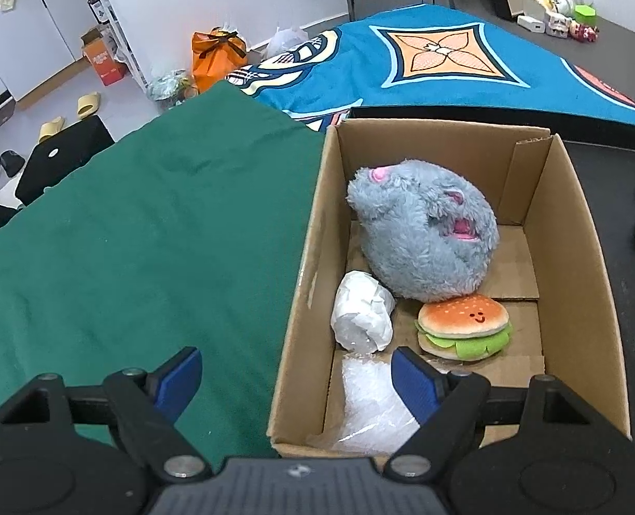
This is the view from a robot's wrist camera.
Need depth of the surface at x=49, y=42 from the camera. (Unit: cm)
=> Estimated at 160.3 cm.
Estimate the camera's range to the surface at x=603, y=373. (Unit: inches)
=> The camera is 5.2 in from the surface at x=603, y=373.
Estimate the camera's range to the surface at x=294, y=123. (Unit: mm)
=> It's about 403 mm away.
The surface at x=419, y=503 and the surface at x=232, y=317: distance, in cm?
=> Estimated: 24.7 cm.
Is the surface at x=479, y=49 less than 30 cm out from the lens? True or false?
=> False.
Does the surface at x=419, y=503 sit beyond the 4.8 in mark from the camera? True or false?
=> False.
